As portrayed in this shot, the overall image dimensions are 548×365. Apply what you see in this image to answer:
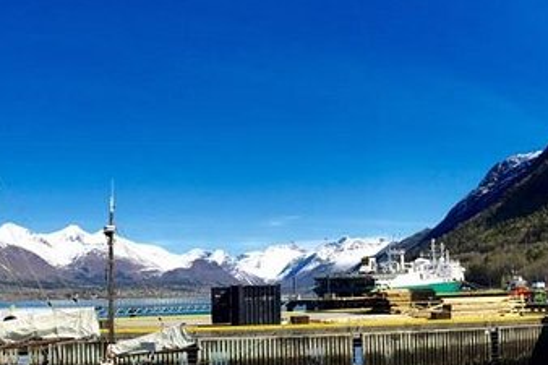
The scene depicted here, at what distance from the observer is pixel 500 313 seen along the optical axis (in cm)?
6129

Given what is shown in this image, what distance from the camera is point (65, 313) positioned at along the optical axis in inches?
1861

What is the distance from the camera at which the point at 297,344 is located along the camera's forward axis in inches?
1910

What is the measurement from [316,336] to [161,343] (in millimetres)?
8792

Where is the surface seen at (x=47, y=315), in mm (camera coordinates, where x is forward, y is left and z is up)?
(47573, 12171, -7200)

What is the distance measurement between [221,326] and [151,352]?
5656 millimetres

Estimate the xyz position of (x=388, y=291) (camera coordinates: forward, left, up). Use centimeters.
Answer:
(7654, -1012, -963)

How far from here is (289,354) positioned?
4816 cm

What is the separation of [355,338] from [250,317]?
23.9ft

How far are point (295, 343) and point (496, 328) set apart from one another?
555 inches

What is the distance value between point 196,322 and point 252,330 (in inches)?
550

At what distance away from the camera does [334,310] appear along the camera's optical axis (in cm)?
7758

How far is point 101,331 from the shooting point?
48.7 meters

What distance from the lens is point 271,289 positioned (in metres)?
54.3

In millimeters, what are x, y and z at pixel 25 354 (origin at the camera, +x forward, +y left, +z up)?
(49583, 13974, -9698)

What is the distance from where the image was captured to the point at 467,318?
5625 cm

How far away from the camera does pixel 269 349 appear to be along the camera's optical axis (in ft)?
157
